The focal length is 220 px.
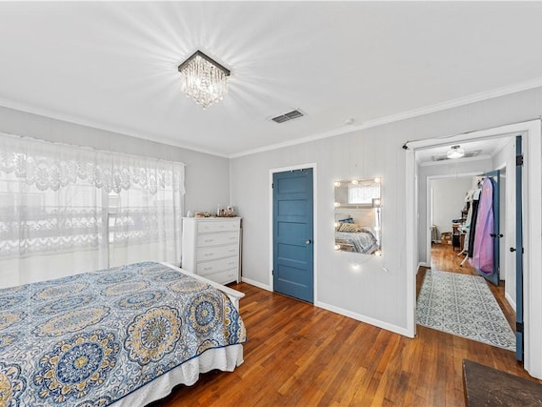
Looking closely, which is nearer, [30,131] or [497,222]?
[30,131]

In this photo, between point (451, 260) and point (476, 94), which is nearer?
point (476, 94)

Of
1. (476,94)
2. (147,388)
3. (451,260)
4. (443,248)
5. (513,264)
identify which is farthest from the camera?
(443,248)

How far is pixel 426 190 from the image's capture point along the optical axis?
4.87 metres

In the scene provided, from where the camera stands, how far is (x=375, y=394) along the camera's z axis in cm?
169

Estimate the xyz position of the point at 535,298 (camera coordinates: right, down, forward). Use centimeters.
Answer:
(223, 80, 177)

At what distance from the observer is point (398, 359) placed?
2.06 meters

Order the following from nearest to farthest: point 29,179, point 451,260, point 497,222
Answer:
point 29,179 < point 497,222 < point 451,260

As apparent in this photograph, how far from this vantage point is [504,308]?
291 centimetres

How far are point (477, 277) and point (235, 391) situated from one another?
15.9ft

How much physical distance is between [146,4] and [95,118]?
2.18 metres

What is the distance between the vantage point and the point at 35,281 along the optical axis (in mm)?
2498

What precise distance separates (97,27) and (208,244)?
2.92 metres

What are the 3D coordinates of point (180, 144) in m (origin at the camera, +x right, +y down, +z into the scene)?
(-1.50, -0.98, 3.75)

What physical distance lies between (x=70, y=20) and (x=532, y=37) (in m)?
2.83

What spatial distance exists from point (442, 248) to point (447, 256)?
1.17 m

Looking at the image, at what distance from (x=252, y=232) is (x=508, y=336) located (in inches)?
141

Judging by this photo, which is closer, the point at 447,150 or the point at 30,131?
the point at 30,131

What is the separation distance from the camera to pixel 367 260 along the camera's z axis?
9.08 ft

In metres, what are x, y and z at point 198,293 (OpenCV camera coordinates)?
(-0.61, 0.76, 1.91)

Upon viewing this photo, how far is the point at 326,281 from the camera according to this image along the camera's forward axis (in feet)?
10.3

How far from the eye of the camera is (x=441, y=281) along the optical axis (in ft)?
13.1

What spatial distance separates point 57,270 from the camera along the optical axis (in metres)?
2.62
